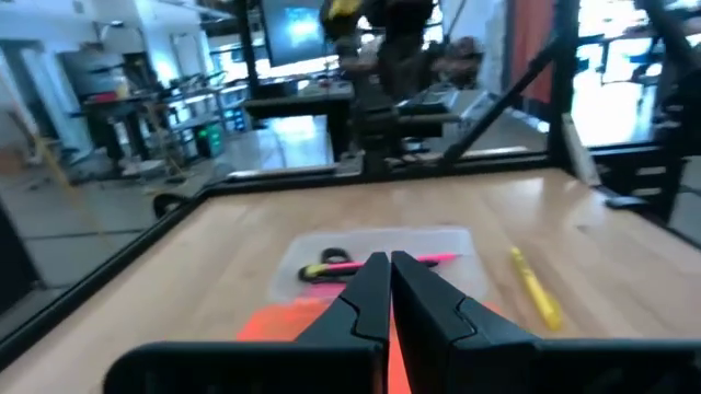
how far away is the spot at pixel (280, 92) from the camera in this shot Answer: 122 cm from the camera.
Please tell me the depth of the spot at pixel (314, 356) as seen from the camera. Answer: Roughly 3 cm from the viewpoint.
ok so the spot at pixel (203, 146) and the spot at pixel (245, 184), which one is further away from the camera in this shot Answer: That would be the spot at pixel (203, 146).
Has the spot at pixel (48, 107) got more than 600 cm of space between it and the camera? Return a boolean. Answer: false
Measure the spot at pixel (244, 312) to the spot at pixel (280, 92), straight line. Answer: approx 98 cm
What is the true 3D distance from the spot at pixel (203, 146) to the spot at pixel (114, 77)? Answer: The distance is about 108 cm.
